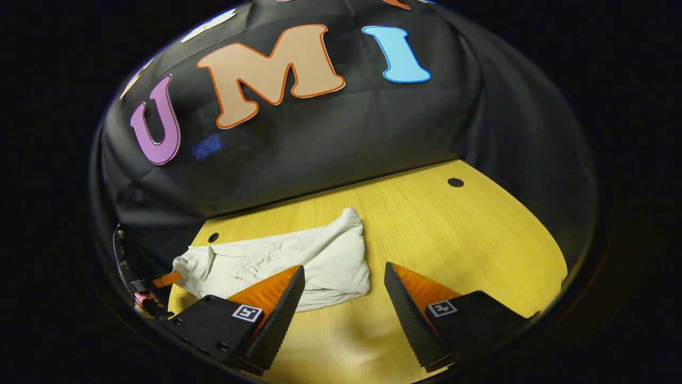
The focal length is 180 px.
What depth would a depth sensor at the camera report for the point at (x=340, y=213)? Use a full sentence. The camera sees the point at (x=340, y=213) at a depth of 19.0 in.
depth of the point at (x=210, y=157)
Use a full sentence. Looking through the camera, the point at (x=210, y=157) is about 15.6 in away.
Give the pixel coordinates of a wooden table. (x=479, y=240)
